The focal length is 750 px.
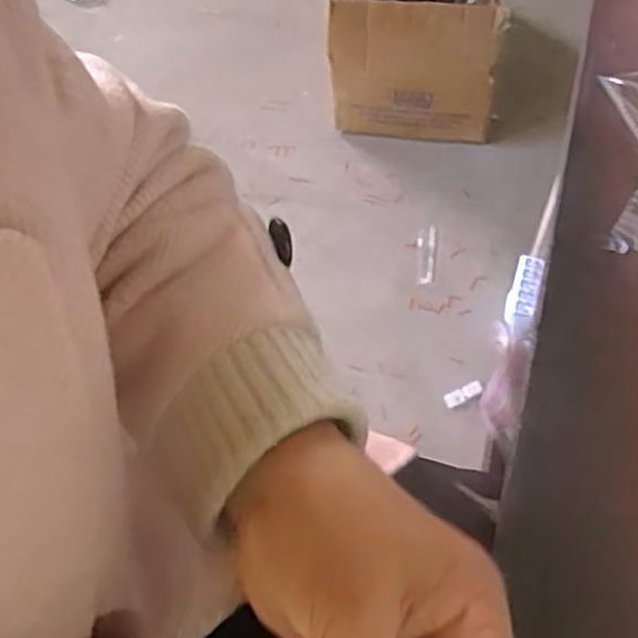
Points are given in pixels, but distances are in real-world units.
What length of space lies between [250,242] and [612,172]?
21.9 cm

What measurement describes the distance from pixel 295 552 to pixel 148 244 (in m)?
0.15

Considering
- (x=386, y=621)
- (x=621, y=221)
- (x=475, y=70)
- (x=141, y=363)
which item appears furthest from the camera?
(x=475, y=70)

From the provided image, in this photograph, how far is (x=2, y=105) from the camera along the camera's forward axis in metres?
0.23

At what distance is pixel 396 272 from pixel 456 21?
40.7 centimetres

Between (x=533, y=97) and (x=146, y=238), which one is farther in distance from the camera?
(x=533, y=97)

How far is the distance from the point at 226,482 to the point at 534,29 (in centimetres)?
138.1

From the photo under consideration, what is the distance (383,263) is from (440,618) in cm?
97.4

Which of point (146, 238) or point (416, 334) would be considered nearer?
point (146, 238)

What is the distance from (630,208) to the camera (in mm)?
371

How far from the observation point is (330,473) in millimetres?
280

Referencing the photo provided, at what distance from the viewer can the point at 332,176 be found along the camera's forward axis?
4.320 feet

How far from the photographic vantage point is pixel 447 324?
3.787 feet

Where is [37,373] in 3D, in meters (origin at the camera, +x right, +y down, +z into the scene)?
(-0.085, 0.013, 0.248)

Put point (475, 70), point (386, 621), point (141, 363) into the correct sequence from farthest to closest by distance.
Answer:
1. point (475, 70)
2. point (141, 363)
3. point (386, 621)

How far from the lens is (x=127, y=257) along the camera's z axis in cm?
34.5

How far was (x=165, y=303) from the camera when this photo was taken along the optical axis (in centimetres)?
33.6

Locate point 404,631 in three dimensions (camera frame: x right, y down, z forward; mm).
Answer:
(29, 96, 263)

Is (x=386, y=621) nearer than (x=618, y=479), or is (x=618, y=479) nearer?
(x=386, y=621)

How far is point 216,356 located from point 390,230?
957mm

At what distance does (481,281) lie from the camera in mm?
1182

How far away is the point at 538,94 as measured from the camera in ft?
4.35

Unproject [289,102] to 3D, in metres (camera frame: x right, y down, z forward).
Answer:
(-0.055, -0.406, 1.355)
